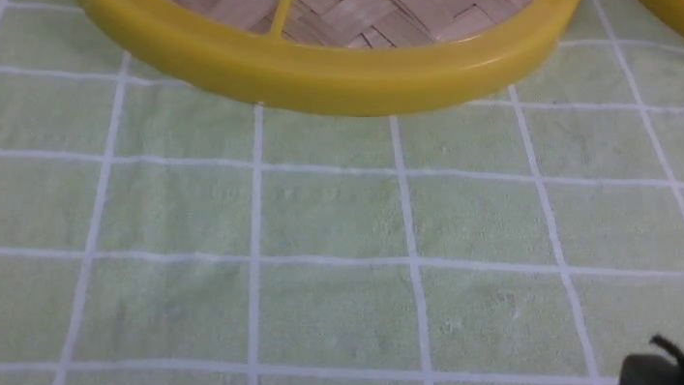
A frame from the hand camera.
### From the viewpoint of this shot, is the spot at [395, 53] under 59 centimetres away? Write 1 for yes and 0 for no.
1

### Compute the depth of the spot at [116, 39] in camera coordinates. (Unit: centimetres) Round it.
about 31 centimetres

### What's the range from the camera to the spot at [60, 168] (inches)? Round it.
about 11 inches

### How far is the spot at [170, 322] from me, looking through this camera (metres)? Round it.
about 0.24 metres

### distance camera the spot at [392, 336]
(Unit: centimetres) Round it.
about 24 centimetres

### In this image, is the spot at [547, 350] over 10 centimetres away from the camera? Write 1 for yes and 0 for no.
1

